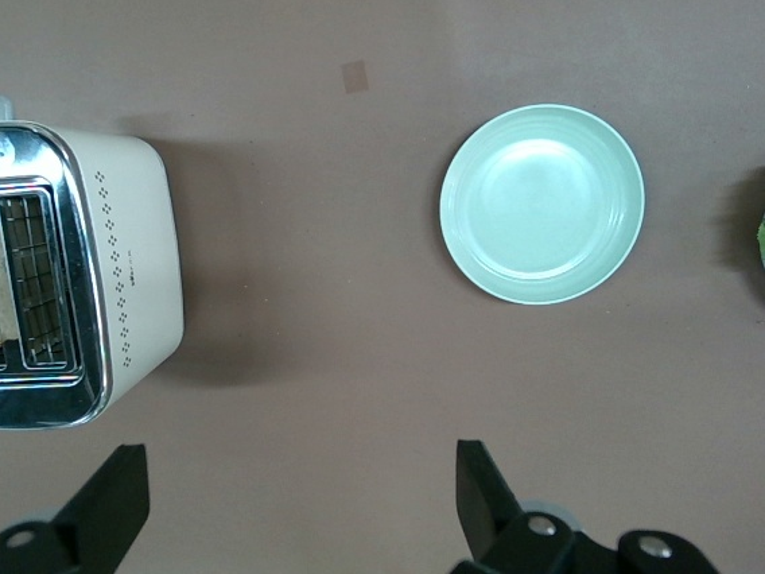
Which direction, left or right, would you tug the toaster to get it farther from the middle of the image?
left

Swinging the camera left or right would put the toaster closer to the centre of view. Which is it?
left

